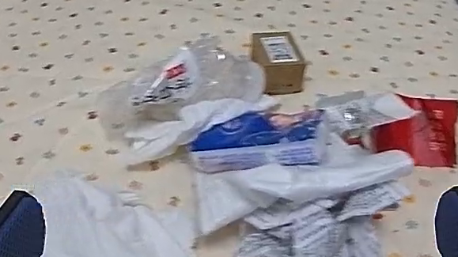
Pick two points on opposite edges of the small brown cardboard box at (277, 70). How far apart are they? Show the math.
Actual size ≈ 4.9 cm
Endpoints: (276, 31), (279, 94)
Apparent size = sqrt((279 - 276)^2 + (94 - 31)^2) = 63 px
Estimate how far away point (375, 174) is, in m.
0.209
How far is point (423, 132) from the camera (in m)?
0.301
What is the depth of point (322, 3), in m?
0.489
